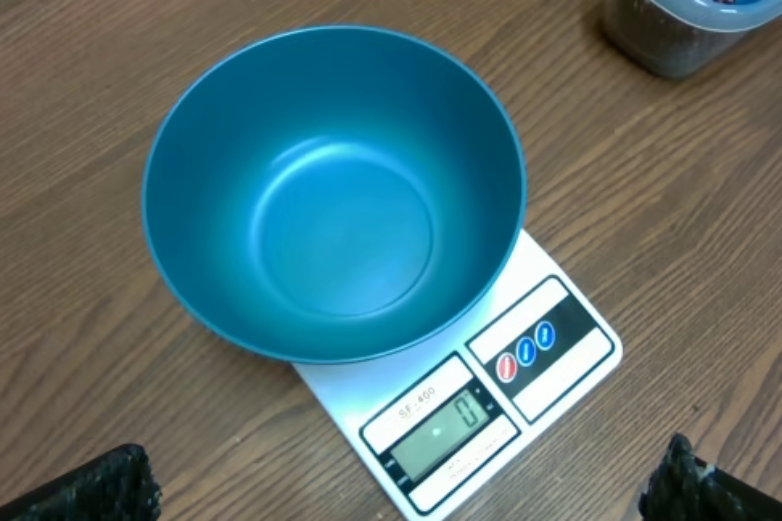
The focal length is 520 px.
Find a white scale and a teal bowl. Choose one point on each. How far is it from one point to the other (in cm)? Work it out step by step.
White scale: at (438, 409), depth ≈ 27.5 cm
Teal bowl: at (335, 198), depth ≈ 29.7 cm
Difference in the image plane ≈ 12.8 cm
Depth difference = 29.7 - 27.5 = 2.2 cm
Distance = sqrt(difference in the image plane^2 + depth difference^2) = sqrt(12.8^2 + 2.2^2) = 13.0 cm
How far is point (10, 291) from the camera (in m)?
0.315
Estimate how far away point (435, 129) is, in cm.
28.1
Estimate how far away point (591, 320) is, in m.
0.294
